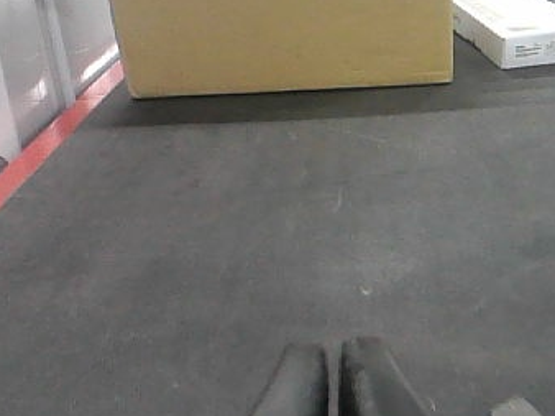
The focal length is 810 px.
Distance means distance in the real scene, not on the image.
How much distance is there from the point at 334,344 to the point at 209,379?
0.283ft

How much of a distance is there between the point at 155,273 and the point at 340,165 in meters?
0.265

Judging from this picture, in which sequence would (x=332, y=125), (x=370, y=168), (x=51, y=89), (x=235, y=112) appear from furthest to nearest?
(x=51, y=89), (x=235, y=112), (x=332, y=125), (x=370, y=168)

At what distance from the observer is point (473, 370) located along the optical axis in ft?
1.689

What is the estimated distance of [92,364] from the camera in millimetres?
569

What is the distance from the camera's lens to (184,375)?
54.5 cm

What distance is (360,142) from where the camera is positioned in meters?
0.918

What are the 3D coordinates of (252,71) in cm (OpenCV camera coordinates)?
(-3.5, -18.7, 111.4)

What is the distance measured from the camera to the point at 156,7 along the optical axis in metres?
1.089

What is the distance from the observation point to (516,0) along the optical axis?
1.307 meters

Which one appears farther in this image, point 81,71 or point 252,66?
point 81,71

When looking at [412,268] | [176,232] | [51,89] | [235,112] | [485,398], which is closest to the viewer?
[485,398]

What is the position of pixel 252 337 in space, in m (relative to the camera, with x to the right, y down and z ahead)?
(-0.018, 0.092, 0.578)

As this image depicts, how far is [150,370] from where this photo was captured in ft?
1.823

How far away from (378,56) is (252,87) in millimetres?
179

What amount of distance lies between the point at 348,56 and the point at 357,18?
5.2cm

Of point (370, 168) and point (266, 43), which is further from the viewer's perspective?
point (266, 43)

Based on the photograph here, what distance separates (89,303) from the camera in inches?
25.50

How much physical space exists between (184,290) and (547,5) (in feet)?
2.849

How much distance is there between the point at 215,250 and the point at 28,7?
599 millimetres

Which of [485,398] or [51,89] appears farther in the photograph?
[51,89]

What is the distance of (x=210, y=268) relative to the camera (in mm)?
676

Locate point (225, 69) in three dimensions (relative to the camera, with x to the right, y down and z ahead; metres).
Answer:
(-0.071, -0.189, 1.117)
